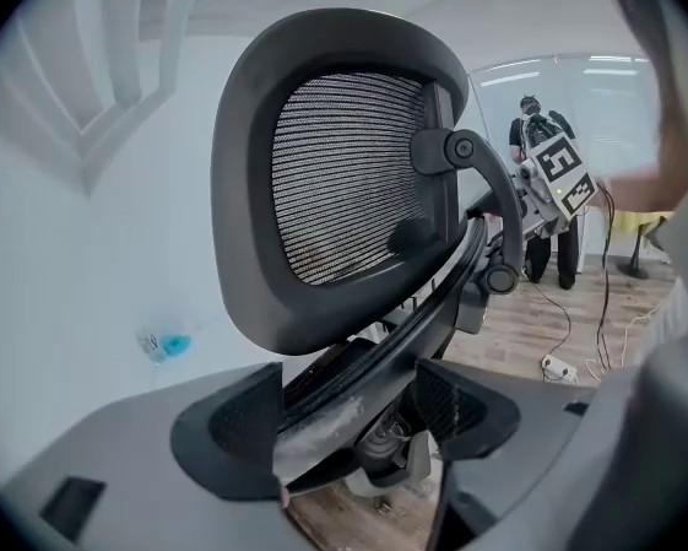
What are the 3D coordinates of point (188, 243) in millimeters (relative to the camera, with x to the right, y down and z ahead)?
(-736, -143, 718)

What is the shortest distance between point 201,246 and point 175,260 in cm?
14.1

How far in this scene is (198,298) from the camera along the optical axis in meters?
0.78

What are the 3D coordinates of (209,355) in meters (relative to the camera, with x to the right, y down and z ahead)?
(-0.538, 0.323, 0.619)

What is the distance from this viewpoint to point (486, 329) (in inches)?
46.36

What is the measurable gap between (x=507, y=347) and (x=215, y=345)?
5.585ft

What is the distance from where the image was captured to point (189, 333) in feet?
2.47

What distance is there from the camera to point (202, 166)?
2.289 feet

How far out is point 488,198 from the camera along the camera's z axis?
245 mm

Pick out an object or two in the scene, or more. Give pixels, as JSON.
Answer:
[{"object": "plain white wall", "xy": [63, 222]}, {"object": "white power strip", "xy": [558, 367]}]

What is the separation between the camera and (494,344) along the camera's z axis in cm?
104.8

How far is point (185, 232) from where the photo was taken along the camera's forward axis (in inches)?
27.71

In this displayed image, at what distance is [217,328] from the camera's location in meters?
0.78
